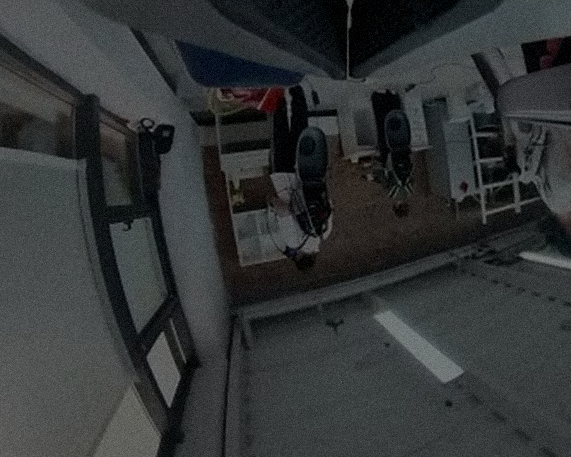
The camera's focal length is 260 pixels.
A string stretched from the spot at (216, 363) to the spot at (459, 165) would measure four hundred eighteen centimetres.
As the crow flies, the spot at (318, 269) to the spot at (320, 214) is one hundred ninety-one centimetres.
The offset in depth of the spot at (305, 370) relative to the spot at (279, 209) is fifty-three centimetres.
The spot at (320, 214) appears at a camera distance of two hundred eighteen centimetres.
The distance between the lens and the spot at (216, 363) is two hundred sixty-nine centimetres.
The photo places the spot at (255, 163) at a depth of three hundred four centimetres.
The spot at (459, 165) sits three hundred twenty-eight centimetres from the camera.
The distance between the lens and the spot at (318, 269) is three hundred ninety-two centimetres.
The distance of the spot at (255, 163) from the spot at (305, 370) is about two hundred forty-one centimetres.
